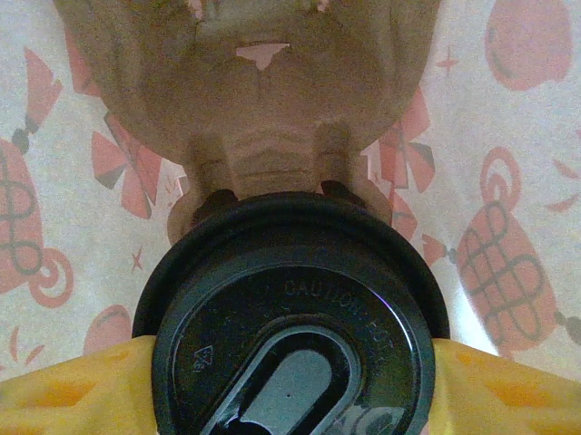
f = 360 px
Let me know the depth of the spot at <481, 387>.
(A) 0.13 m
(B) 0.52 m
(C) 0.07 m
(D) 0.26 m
(C)
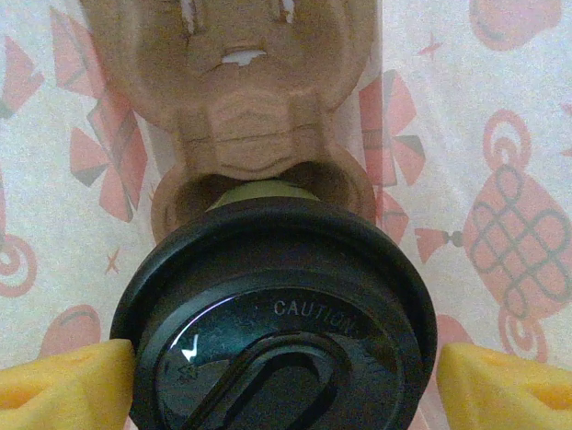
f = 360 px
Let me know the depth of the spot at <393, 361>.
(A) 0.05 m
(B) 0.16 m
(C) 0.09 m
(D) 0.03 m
(C)
